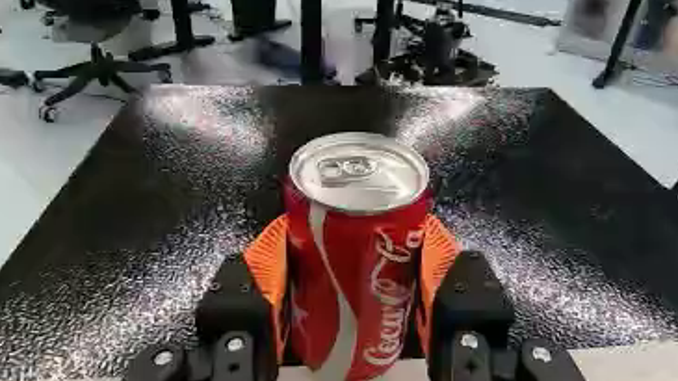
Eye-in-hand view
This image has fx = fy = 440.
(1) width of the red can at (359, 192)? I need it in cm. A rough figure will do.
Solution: approximately 5 cm
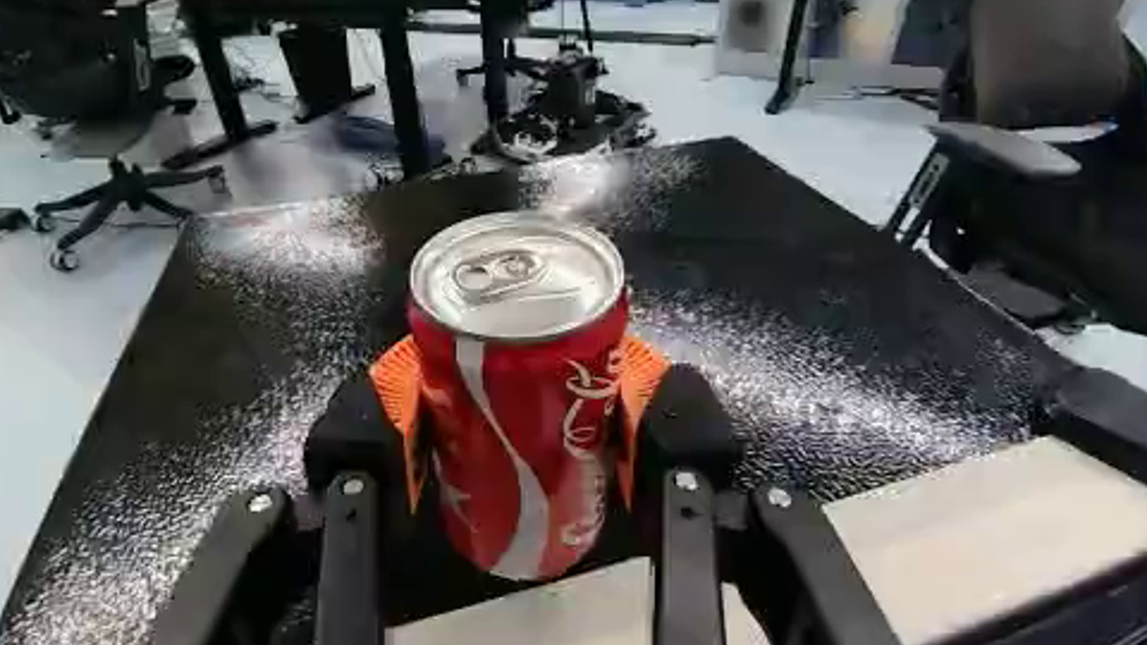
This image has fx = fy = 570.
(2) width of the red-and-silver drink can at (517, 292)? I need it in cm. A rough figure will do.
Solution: approximately 5 cm
